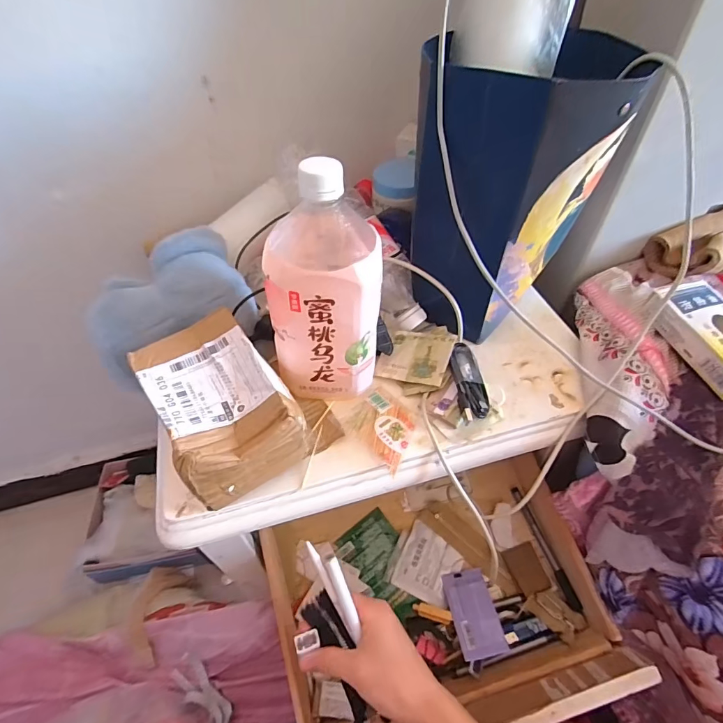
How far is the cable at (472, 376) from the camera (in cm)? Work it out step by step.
Edge pixels: (459, 342), (477, 419)
Real size ≈ 7.5 cm
Apparent size = sqrt((477 - 459)^2 + (419 - 342)^2) = 79 px
Focal length ≈ 420 px
Distance = focal length * real size / apparent size = 420 * 7.5 / 79 = 39.9 cm
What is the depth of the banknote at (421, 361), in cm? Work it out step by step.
Edge pixels: (378, 358), (449, 358)
Real size ≈ 7.2 cm
Apparent size = 449 - 378 = 71 px
Distance = focal length * real size / apparent size = 420 * 7.2 / 71 = 42.6 cm
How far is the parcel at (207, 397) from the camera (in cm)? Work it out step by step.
Edge pixels: (184, 329), (262, 485)
Real size ≈ 14.5 cm
Apparent size = sqrt((262 - 184)^2 + (485 - 329)^2) = 174 px
Distance = focal length * real size / apparent size = 420 * 14.5 / 174 = 35.0 cm
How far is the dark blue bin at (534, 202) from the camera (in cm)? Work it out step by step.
Edge pixels: (632, 43), (466, 338)
Real size ≈ 31.2 cm
Apparent size = sqrt((632 - 466)^2 + (338 - 43)^2) = 338 px
Distance = focal length * real size / apparent size = 420 * 31.2 / 338 = 38.8 cm
